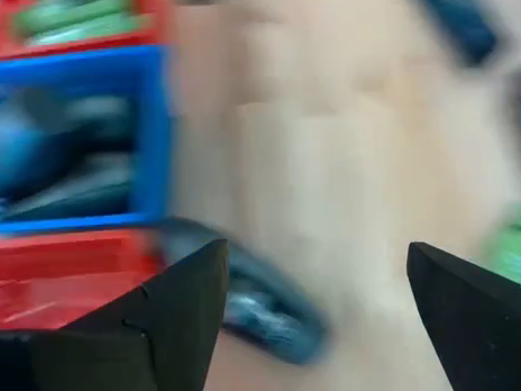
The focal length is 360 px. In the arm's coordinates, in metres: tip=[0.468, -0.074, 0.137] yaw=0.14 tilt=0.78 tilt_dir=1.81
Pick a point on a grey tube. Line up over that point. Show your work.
Grey tube: at (262, 306)
Spot straight below the gripper: (323, 305)
Error right in the picture ≈ -0.034 m
Error up in the picture ≈ -0.003 m
Picture right, in the arm's axes = (cos(yaw), sin(yaw)) = (cos(0.14), sin(0.14)) = (0.990, 0.140)
Picture up, in the arm's axes = (-sin(yaw), cos(yaw)) = (-0.140, 0.990)
Move = error right × picture right + error up × picture up = -0.034 × (0.990, 0.140) + (-0.003) × (-0.140, 0.990) = (-0.033, -0.008) m
Goal = tip + move = (0.468, -0.074) + (-0.033, -0.008) = (0.435, -0.082) m
Length of the move = √((-0.033)² + (-0.008)²) = 0.034 m
Already lined up (within 0.02 m)? 0.034 ≥ 0.02, so no
